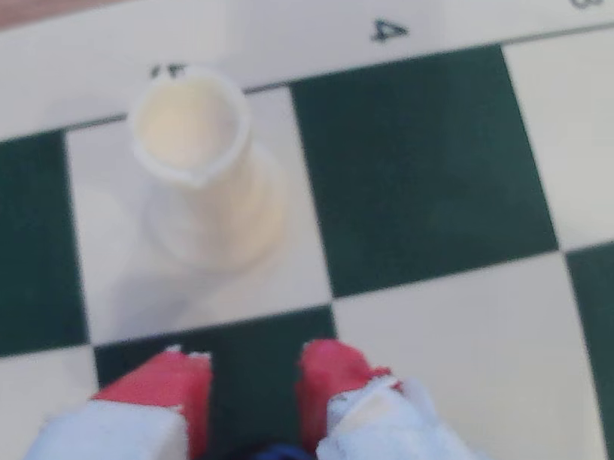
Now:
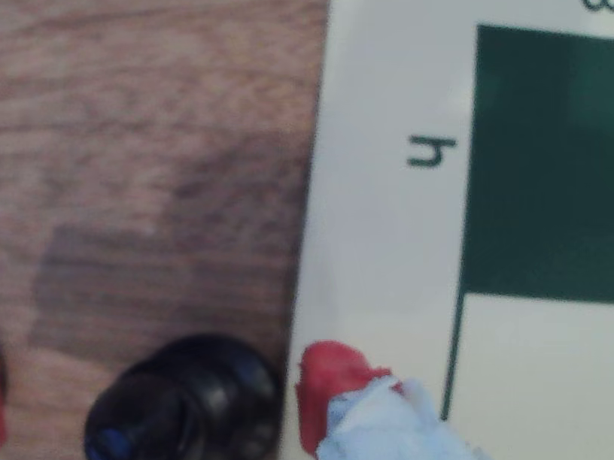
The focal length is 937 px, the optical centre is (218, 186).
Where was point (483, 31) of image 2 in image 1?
out of view
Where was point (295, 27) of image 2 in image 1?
out of view
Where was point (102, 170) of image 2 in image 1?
out of view
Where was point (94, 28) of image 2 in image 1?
out of view
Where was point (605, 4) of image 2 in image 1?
out of view
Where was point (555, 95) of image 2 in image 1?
out of view
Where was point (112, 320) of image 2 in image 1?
out of view
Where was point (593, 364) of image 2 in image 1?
out of view
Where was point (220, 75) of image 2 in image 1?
out of view
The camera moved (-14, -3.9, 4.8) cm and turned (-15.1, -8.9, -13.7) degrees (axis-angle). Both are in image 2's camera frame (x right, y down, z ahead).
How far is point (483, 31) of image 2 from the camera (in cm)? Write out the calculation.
In image 1: out of view, so can't triangulate
Depth ≈ 12.6 cm
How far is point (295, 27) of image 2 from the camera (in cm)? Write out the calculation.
In image 1: out of view, so can't triangulate
Depth ≈ 13.2 cm
